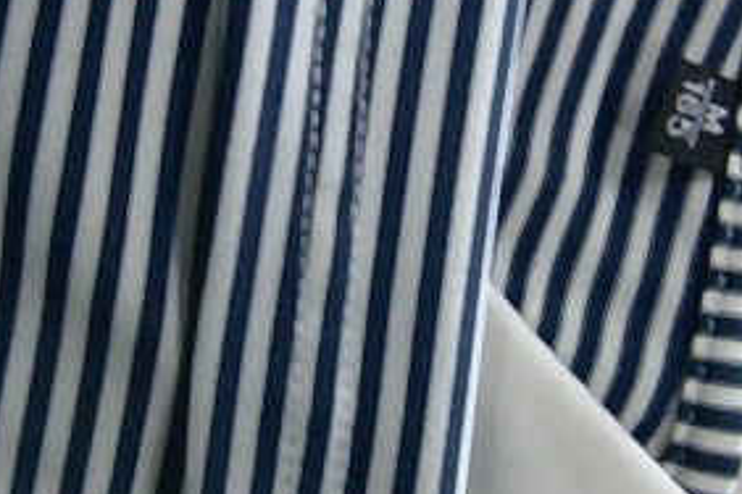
<question>How far back from the lens is the small black label?</question>
<answer>6.9 inches</answer>
<question>How broad is the small black label?</question>
<answer>0.5 inches</answer>
